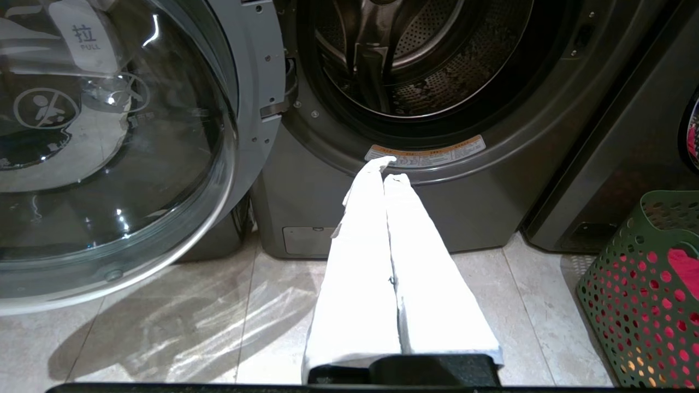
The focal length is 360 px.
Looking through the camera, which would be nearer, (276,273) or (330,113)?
(330,113)

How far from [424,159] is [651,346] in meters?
0.539

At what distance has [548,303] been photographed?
0.861 meters

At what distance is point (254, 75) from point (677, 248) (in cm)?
73.3

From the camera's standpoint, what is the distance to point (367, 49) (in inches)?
41.95

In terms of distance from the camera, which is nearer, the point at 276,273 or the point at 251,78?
the point at 251,78

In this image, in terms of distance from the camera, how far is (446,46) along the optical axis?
1.029 metres

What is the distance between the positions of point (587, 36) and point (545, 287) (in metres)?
0.590

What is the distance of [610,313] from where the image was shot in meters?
0.747

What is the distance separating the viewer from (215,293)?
0.839 meters

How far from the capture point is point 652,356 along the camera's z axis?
0.647 meters

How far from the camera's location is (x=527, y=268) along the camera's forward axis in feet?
3.041

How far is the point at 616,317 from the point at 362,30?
3.120 feet

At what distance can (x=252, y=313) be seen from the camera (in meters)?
0.812

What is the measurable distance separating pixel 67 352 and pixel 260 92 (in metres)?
0.705

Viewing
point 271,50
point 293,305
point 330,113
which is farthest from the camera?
point 293,305

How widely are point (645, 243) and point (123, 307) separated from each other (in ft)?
3.553

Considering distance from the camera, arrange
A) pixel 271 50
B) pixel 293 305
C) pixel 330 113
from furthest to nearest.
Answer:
pixel 293 305 → pixel 330 113 → pixel 271 50

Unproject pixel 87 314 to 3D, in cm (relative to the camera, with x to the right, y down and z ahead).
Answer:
(-58.5, 25.3, 79.0)

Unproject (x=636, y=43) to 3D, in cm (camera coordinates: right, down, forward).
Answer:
(46.0, -25.3, 56.5)

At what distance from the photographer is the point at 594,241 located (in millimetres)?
901

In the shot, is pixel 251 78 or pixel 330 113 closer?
pixel 251 78

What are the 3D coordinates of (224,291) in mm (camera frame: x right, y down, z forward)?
(-297, 214, 842)
